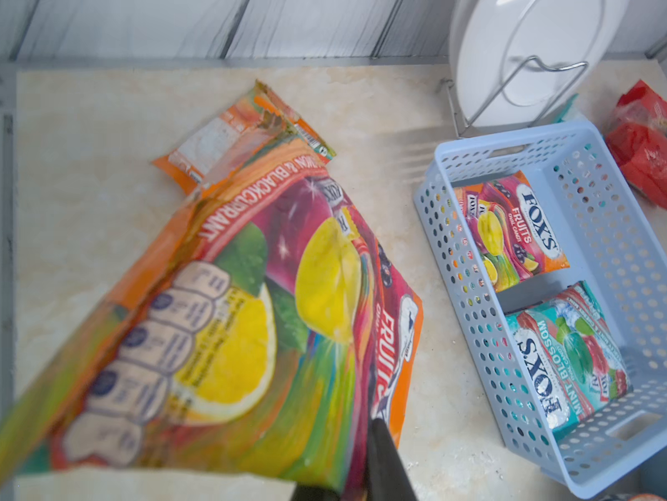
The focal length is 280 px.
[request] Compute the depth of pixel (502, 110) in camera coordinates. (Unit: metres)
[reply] 0.347 metres
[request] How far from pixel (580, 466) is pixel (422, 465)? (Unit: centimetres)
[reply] 14.2 centimetres
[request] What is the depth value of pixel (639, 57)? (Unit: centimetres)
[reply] 56.8 centimetres
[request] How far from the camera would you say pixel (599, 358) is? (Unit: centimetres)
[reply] 29.5 centimetres
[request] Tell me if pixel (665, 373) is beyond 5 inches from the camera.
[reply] yes
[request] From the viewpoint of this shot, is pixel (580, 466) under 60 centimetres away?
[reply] yes
